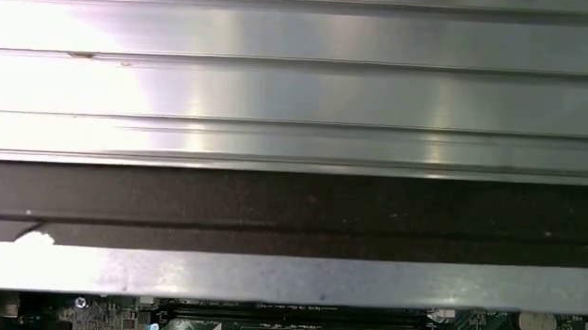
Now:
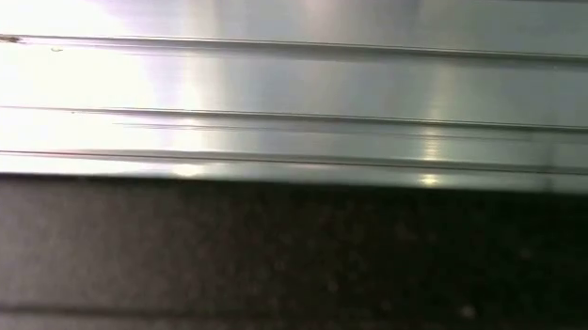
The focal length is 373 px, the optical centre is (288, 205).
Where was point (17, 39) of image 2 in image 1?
[92, 55]
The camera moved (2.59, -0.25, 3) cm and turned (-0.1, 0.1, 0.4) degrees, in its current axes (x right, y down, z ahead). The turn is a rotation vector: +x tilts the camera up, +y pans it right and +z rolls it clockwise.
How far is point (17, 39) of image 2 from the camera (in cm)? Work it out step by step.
In image 1: (92, 55)
Lens distortion: small
With the camera's turn undone = (92, 55) rotated by (0.1, -0.1, -0.4) degrees = (90, 55)
Disparity in x = 90 - 17 = 73 px
Pixels from centre = 90 - 288 = -198 px
Depth = (focal length × move right - pixels from centre × move ahead) / disparity = (373 × 2.59 - (-198) × 3) / 73 = (966.07 - (-594)) / 73 = 1560.07 / 73 = 21.4 cm
